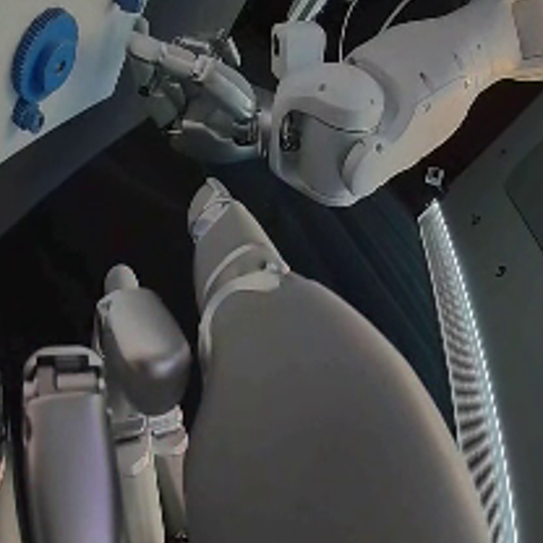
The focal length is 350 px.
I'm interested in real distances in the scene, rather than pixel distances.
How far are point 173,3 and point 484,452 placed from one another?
5.826ft

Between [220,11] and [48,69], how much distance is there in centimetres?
46.5

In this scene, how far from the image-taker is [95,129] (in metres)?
0.416

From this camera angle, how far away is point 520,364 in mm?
1515

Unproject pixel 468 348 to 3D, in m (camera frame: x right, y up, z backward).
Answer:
(1.147, -0.319, -1.865)

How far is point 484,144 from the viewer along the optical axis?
272.3 centimetres

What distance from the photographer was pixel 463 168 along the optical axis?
9.341 ft

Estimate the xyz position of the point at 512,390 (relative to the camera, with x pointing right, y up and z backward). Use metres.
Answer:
(1.198, -0.416, -1.481)

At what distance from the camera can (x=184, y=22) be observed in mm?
468

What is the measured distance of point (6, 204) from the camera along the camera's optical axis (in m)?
0.296

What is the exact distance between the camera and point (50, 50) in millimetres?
204

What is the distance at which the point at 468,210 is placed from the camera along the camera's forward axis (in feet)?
8.321

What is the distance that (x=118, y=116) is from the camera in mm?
464

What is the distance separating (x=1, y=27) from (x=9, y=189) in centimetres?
16.6

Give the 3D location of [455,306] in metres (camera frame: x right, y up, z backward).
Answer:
(1.195, -0.151, -2.136)
